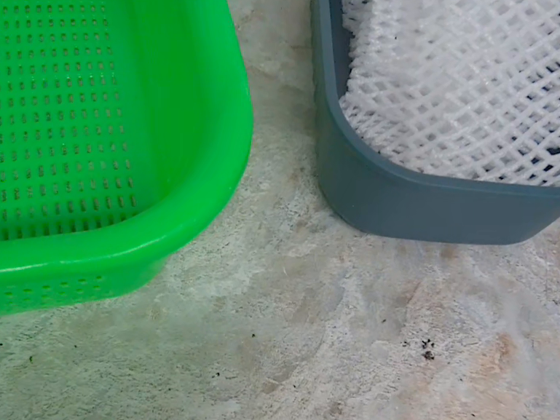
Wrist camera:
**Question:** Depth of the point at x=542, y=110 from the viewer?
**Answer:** About 26.3 centimetres

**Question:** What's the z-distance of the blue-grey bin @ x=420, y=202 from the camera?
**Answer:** About 24.5 centimetres

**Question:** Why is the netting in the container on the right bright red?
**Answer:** The netting in the container on the right is white, not red.

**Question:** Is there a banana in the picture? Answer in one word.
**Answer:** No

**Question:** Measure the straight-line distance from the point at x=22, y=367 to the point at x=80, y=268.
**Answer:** About 10.2 centimetres

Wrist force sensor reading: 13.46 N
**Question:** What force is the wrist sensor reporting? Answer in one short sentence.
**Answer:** The wrist force sensor is reporting 13.46 N.

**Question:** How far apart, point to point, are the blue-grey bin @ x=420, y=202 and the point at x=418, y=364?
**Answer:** About 7.6 centimetres

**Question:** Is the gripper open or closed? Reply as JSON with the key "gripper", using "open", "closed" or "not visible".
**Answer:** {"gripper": "not visible"}

